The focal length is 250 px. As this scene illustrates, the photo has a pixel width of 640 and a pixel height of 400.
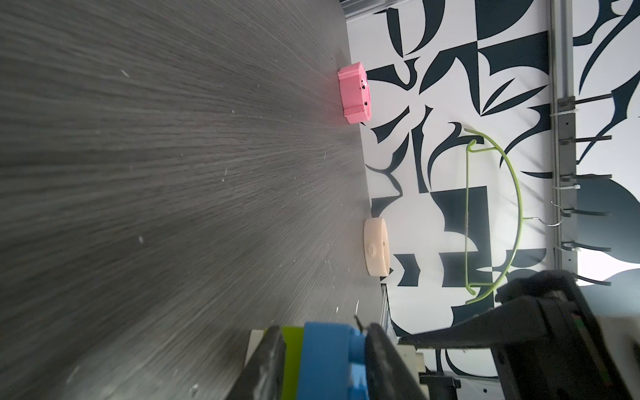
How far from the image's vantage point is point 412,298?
74.7 cm

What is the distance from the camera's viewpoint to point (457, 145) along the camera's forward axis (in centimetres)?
63.6

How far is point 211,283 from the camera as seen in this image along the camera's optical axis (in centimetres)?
13.0

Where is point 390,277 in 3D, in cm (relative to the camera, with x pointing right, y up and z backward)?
(21.6, -22.1, -75.7)

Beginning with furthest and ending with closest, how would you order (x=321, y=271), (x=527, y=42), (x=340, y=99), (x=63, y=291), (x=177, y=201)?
(x=527, y=42)
(x=340, y=99)
(x=321, y=271)
(x=177, y=201)
(x=63, y=291)

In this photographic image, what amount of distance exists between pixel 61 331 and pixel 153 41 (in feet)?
0.36

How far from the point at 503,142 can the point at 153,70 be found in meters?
0.72

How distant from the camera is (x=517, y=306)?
0.461 ft

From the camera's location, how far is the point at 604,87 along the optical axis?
522 millimetres

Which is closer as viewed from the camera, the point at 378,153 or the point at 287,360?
the point at 287,360

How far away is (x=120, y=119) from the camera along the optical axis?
0.313 ft

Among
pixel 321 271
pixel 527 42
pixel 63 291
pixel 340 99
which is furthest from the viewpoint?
pixel 527 42

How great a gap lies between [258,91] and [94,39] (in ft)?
0.37

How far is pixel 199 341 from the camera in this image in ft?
0.39

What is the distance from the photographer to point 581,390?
121 mm

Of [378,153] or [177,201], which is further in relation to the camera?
[378,153]

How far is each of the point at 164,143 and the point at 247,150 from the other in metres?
0.06

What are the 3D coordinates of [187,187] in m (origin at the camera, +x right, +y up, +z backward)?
(-0.065, 0.006, -0.122)

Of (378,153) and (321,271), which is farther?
(378,153)

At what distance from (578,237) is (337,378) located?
76.3 centimetres

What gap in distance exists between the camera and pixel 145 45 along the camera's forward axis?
0.11 metres

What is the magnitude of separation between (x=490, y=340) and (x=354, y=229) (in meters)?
0.33

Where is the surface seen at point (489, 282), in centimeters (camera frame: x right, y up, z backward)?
(45.7, -20.8, -66.8)
